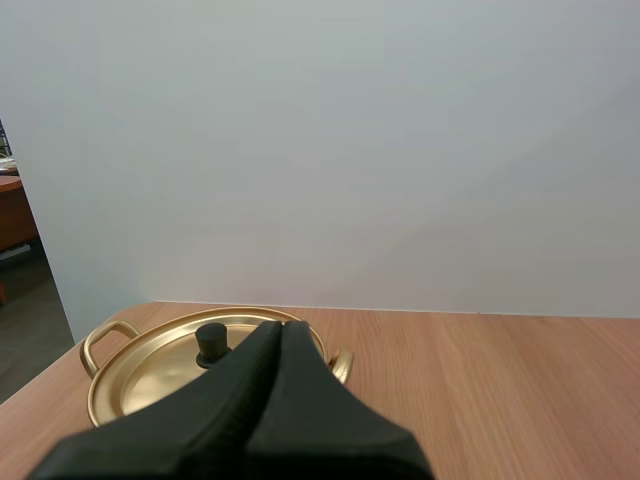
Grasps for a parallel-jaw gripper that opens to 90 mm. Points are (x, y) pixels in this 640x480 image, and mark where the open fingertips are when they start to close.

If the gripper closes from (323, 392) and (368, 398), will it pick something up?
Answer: Yes

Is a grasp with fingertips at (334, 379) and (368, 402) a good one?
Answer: Yes

